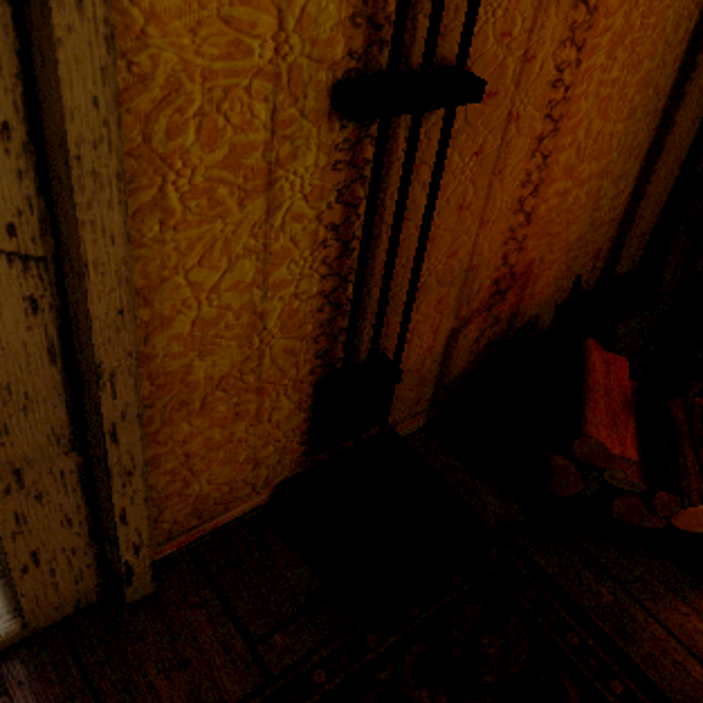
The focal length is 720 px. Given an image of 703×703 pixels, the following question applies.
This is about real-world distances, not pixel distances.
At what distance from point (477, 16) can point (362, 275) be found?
449 millimetres

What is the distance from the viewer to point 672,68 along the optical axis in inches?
58.9

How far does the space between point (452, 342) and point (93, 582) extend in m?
0.86

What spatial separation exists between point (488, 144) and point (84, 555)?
1.01 metres

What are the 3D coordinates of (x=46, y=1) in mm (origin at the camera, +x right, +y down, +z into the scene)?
(-284, -334, 688)

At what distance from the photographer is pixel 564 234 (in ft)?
5.45

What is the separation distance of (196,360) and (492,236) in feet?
2.20

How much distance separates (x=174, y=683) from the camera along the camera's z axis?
1.32 m

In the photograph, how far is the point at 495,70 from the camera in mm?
1168

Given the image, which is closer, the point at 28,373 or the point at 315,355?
the point at 28,373

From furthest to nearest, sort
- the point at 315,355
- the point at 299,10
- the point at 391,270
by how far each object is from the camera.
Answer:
the point at 315,355 > the point at 391,270 > the point at 299,10

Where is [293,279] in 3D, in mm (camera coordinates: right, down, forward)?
(-90, -124, 1199)

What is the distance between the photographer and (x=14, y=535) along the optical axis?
46.3 inches

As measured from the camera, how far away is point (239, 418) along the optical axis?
1.35 meters

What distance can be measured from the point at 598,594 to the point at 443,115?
104cm

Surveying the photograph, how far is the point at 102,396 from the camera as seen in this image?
3.42 feet

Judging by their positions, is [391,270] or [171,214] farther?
[391,270]

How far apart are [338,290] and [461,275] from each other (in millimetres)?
337

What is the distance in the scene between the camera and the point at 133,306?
3.20 ft

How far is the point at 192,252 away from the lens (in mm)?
1040

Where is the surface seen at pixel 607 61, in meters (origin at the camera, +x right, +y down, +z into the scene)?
(0.51, -0.58, 1.34)

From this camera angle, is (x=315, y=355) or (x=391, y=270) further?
(x=315, y=355)

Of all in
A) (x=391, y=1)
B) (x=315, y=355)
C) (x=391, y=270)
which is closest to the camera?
(x=391, y=1)
